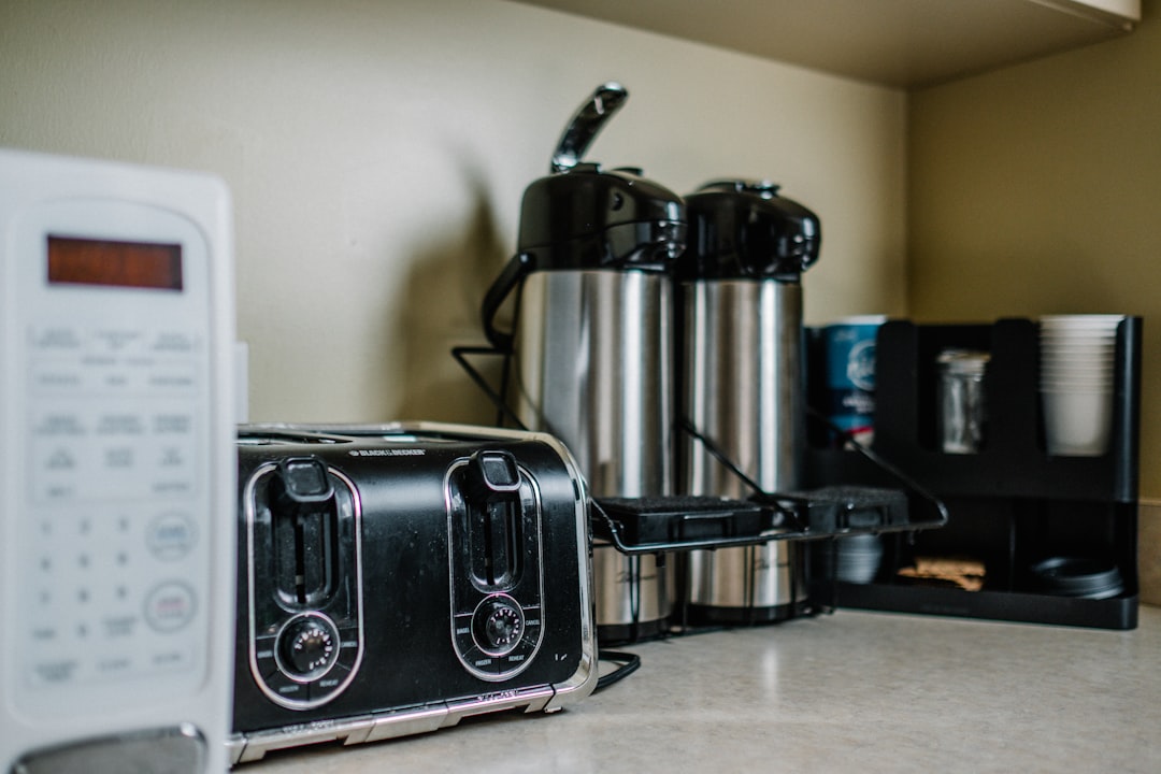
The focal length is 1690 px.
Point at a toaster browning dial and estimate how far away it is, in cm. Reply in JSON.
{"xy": [307, 647], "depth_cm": 111.2}
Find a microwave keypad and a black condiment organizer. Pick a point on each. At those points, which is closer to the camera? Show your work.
Microwave keypad: at (112, 504), depth: about 92.2 cm
Black condiment organizer: at (994, 479), depth: about 159.0 cm
Comparison: 92.2 < 159.0
Closer: microwave keypad
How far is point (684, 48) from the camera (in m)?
1.735
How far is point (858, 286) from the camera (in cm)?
189.2
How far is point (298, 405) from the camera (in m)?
1.470
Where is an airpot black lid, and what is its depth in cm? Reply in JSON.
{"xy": [600, 220], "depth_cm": 141.3}
